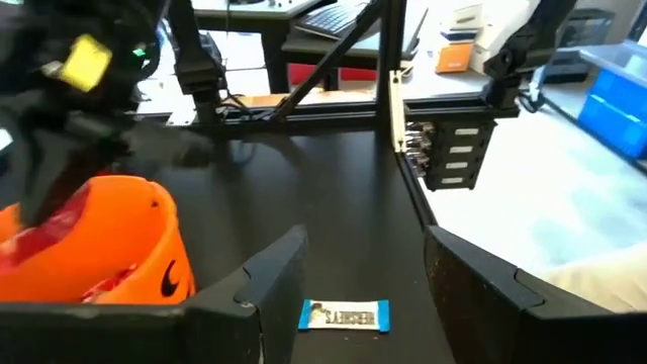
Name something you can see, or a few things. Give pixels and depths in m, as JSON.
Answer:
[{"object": "bar", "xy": [344, 315], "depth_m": 0.347}]

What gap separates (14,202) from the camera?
507 mm

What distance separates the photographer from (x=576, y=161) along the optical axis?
1951 millimetres

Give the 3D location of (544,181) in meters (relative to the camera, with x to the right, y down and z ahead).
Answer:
(1.218, -0.021, 1.815)

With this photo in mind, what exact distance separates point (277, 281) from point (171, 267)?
0.808ft

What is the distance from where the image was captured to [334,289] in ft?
1.24

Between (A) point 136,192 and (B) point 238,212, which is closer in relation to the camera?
(A) point 136,192

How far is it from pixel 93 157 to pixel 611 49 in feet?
10.13

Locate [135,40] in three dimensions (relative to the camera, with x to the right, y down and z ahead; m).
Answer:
(-0.121, -0.092, 0.206)

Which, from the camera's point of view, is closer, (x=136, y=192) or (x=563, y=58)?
(x=136, y=192)

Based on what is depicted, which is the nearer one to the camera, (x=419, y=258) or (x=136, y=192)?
(x=136, y=192)

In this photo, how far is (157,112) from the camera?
2.338 ft

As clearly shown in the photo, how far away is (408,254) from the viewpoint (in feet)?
1.36

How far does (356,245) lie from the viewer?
1.410 ft

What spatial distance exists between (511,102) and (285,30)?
60.4cm

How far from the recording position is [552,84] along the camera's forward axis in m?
2.75

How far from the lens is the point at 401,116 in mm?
600

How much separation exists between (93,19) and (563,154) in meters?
2.43
